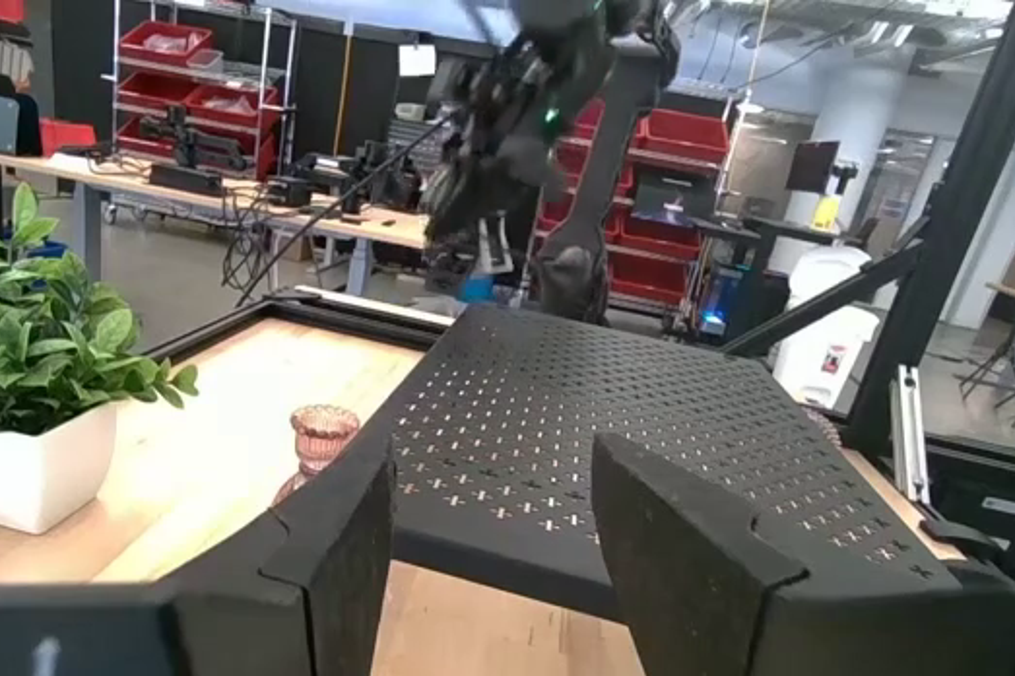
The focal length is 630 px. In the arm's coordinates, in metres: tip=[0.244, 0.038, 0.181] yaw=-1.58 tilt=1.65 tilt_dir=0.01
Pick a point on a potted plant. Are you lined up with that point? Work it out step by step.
Potted plant: at (0, 346)
Where the gripper would land if it went straight down: below the picture
Offset right in the picture ≈ -0.212 m
Offset up in the picture ≈ 0.185 m
Picture right, in the arm's axes = (cos(yaw), sin(yaw)) = (cos(-1.58), sin(-1.58)) = (-0.009, -1.000)
Picture up, in the arm's axes = (-sin(yaw), cos(yaw)) = (1.000, -0.009)
Move = offset right · picture right + offset up · picture up = -0.212 · (-0.009, -1.000) + 0.185 · (1.000, -0.009) = (0.187, 0.210) m
Goal = tip + move = (0.244, 0.038) + (0.187, 0.210) = (0.431, 0.248) m
Length of the move = √(0.187² + 0.210²) = 0.281 m
Lined up (within 0.02 m)? 0.281 ≥ 0.02, so no
